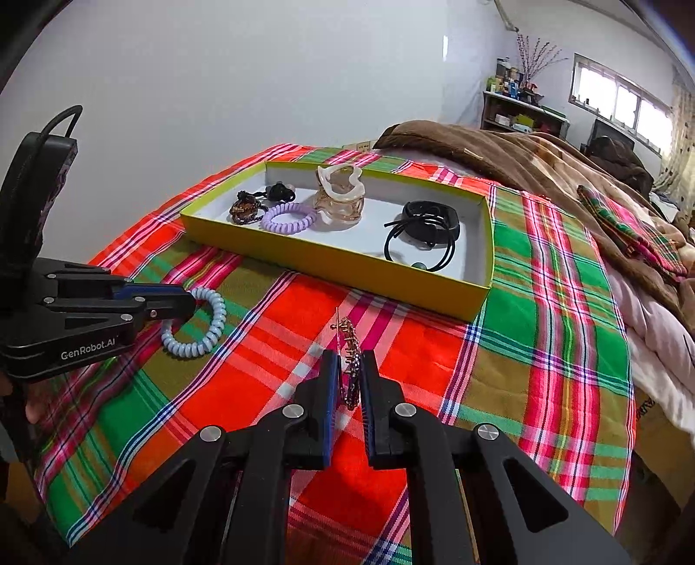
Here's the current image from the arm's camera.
If you measured from the camera, would point [494, 275] or point [513, 433] be closer? Point [513, 433]
Could you check which is nearer to the camera, point [261, 134] or point [337, 198]? Point [337, 198]
Find the depth of point [408, 337]. 161 mm
what depth is point [355, 216] at 237 mm
Give me the range from the camera to point [361, 137]. 1144 mm
